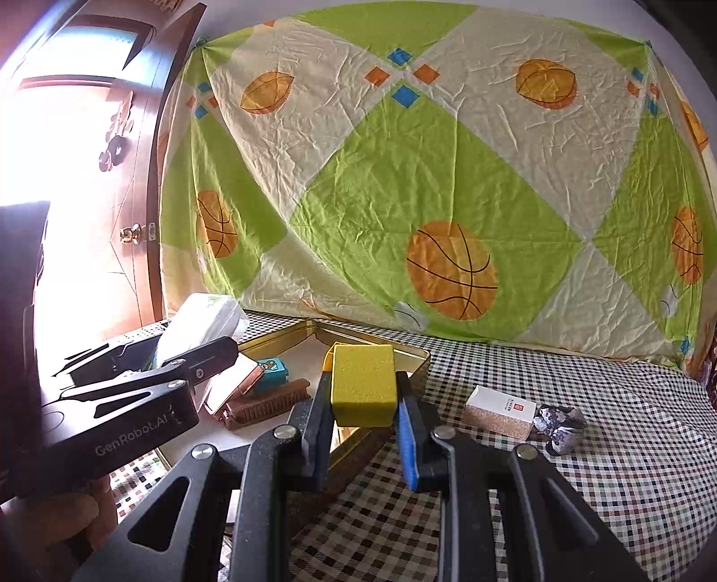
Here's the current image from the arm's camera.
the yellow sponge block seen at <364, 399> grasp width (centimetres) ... 2.4
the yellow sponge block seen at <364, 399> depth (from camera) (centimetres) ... 9.8
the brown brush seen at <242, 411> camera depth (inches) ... 9.0
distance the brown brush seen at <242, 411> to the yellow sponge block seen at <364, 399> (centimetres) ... 18.4
